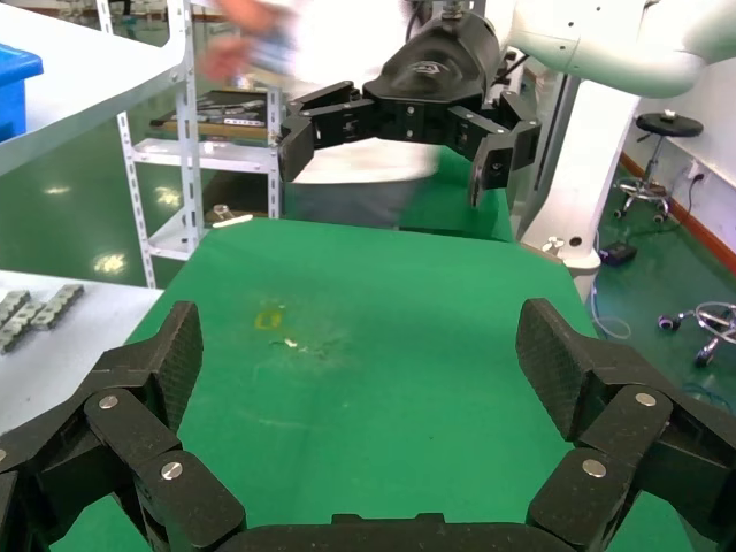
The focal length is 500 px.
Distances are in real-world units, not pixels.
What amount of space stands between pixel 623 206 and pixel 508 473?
323.2 cm

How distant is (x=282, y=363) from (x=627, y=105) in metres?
1.648

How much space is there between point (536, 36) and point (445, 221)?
2.773 feet

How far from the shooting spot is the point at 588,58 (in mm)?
536

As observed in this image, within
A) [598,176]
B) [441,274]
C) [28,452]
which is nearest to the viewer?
[28,452]

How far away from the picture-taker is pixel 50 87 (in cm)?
48.0

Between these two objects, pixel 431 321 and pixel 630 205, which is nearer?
pixel 431 321

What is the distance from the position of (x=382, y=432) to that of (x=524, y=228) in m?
1.689

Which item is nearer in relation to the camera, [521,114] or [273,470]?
[521,114]

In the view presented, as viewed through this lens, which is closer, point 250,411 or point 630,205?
point 250,411

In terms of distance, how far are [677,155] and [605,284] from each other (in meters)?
1.317

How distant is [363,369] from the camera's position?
1.903ft

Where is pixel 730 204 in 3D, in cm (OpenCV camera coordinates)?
(195.6, -39.0, 287.8)

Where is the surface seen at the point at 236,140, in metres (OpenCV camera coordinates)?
(-0.402, -0.412, 1.496)

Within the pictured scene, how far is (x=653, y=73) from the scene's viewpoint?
536mm

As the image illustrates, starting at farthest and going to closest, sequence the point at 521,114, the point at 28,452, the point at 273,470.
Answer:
the point at 273,470 > the point at 521,114 > the point at 28,452

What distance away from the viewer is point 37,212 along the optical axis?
8.456ft

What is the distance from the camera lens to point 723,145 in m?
2.953

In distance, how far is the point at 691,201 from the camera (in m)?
3.166

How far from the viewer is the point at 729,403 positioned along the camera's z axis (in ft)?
6.415

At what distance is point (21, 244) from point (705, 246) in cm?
370.3

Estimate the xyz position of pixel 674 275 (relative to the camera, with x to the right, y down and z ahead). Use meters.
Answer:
(1.579, -0.003, 2.725)

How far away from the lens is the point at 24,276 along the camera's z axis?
0.848 metres
